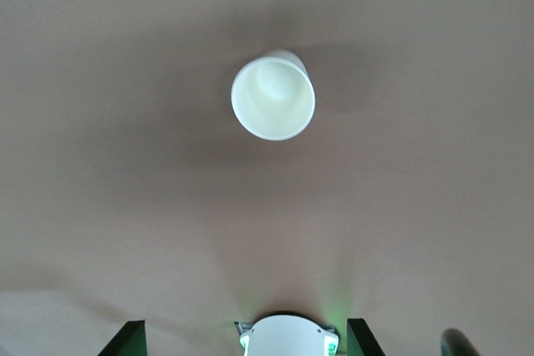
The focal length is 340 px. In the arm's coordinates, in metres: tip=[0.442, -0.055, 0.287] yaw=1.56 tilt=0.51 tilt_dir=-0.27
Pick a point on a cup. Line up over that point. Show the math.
Cup: at (273, 98)
Going straight down, the gripper lands at: (284, 142)
Gap right in the image ≈ -0.020 m
Gap up in the image ≈ 0.019 m
Image right, in the arm's axes = (cos(yaw), sin(yaw)) = (cos(1.56), sin(1.56)) = (0.011, 1.000)
Image up, in the arm's axes = (-sin(yaw), cos(yaw)) = (-1.000, 0.011)
Move = gap right × image right + gap up × image up = -0.020 × (0.011, 1.000) + 0.019 × (-1.000, 0.011) = (-0.019, -0.020) m
New position = tip + move = (0.442, -0.055) + (-0.019, -0.020) = (0.423, -0.075) m
Length of the move = √((-0.019)² + (-0.020)²) = 0.028 m
Lined up to begin with (within 0.02 m)? 0.028 ≥ 0.02, so no
